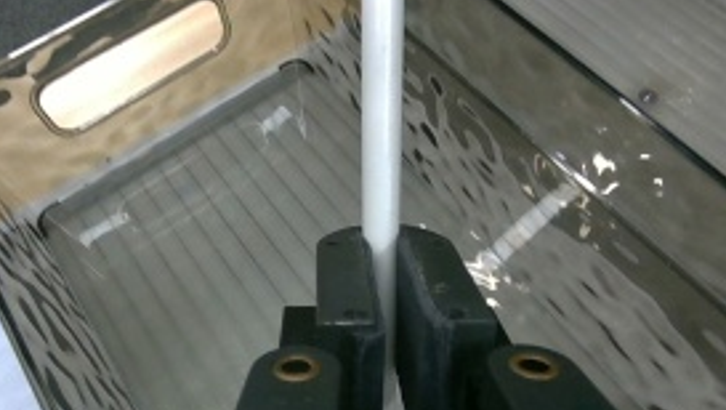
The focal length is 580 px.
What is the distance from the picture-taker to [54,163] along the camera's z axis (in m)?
0.242

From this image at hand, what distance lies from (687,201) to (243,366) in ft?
0.529

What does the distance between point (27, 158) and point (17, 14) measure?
4.194ft

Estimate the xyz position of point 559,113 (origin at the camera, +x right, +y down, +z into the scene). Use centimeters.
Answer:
(6.8, -3.2, 20.5)

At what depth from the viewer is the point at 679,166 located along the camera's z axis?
174 mm

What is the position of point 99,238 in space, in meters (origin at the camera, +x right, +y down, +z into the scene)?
(-0.115, 0.015, 0.245)

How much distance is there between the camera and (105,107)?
240mm

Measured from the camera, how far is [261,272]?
235 mm

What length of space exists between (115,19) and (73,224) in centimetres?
9.3

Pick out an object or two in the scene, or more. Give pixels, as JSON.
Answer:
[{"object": "white chopstick", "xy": [381, 86]}]

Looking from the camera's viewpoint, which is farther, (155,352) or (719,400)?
(155,352)

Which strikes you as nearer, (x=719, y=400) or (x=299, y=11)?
(x=719, y=400)

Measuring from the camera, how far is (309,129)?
0.270 m

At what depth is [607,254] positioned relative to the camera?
0.173 meters

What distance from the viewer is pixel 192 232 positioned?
0.802 feet

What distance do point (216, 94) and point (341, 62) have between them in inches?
2.48

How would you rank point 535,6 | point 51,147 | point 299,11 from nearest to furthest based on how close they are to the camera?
point 51,147, point 299,11, point 535,6

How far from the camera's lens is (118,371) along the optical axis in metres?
0.216
